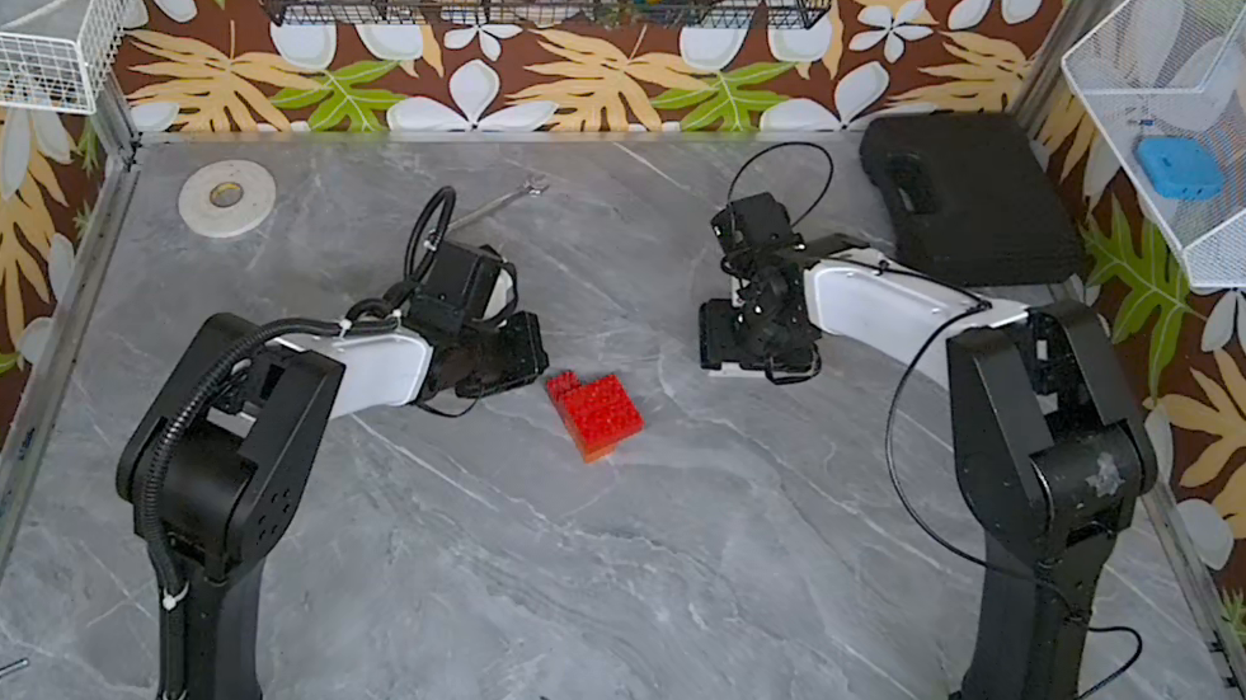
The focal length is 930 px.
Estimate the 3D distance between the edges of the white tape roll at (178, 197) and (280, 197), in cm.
12.7
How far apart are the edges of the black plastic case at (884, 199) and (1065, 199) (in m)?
0.215
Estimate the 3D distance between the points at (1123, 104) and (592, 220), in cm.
59.7
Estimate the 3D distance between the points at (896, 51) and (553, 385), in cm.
61.2
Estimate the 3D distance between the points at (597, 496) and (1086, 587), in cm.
44.4
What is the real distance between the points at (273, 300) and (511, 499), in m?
0.362
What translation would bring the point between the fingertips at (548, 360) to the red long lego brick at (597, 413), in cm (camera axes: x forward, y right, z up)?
-6.0, 4.9, -4.6
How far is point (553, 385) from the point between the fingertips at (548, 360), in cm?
3.2
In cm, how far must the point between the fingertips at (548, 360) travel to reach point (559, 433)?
8.4
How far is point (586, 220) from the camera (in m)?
1.149
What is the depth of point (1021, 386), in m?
0.543
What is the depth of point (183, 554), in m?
0.549
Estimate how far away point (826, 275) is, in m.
0.713
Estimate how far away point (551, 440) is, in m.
0.956
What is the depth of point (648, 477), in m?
0.940
